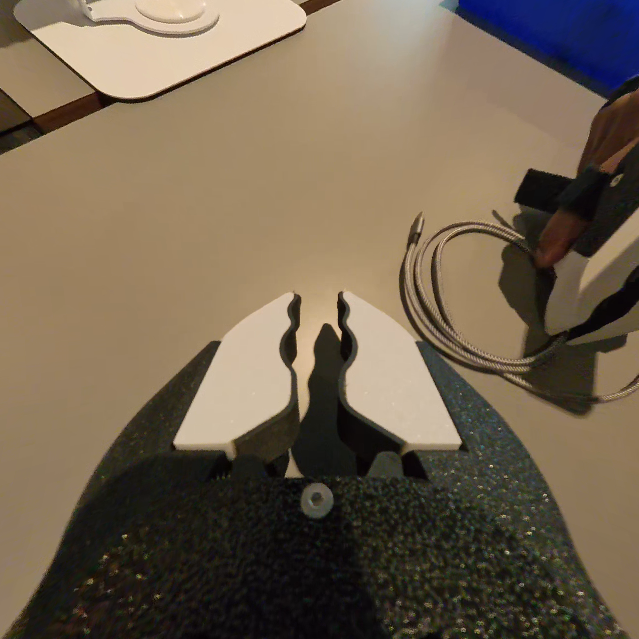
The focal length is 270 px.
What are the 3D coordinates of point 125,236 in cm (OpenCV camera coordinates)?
(-12.5, -5.4, 17.3)

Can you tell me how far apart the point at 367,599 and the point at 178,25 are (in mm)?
391

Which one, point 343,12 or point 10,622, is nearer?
point 10,622

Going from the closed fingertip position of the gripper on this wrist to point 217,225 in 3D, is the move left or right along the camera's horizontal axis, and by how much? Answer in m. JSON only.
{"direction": "left", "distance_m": 0.070}

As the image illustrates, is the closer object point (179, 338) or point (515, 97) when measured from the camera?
point (179, 338)

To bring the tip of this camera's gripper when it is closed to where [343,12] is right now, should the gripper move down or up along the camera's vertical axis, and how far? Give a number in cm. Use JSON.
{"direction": "up", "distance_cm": 32.9}

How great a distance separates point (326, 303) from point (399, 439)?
0.116m

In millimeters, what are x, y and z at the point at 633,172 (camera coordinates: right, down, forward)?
(147, -69, 125)

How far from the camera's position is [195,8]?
0.822ft

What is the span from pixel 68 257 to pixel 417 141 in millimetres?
277

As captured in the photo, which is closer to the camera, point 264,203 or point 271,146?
point 264,203

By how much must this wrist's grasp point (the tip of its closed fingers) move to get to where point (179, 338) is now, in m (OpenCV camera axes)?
(-0.081, 0.020, 0.011)

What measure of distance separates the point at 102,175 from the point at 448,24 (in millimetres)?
408

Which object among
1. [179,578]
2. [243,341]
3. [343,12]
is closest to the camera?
[179,578]

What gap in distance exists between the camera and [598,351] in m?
0.181

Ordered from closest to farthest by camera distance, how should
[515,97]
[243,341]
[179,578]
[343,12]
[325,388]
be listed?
[179,578]
[243,341]
[325,388]
[515,97]
[343,12]

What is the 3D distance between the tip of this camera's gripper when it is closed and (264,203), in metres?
0.099

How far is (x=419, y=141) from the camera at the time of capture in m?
0.236

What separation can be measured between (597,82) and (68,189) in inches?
20.88

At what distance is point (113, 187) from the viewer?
7.28 inches

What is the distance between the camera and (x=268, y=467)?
0.136 meters

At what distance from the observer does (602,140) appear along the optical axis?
0.554 ft

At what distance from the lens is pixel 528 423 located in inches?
6.27

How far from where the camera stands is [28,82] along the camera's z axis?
0.687ft

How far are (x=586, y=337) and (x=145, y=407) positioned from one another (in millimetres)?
233

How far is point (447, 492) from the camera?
54 mm

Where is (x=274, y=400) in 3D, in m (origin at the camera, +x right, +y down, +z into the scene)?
(-0.012, 0.022, 0.074)
